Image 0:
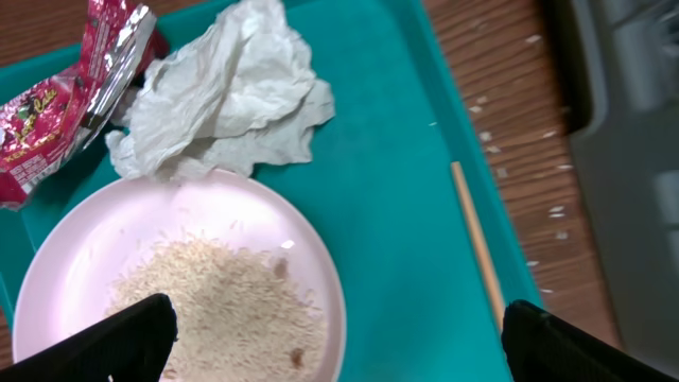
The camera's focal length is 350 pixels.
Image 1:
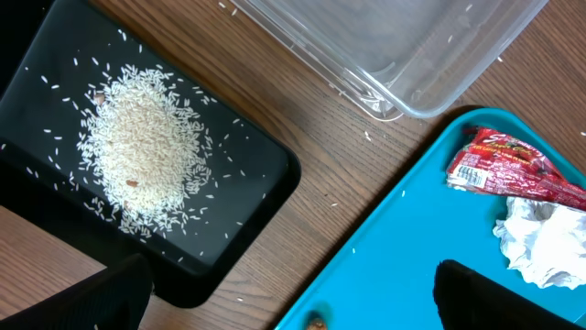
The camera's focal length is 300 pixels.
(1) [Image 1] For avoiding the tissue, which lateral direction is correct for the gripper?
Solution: left
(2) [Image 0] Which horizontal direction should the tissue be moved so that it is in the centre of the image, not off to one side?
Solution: right
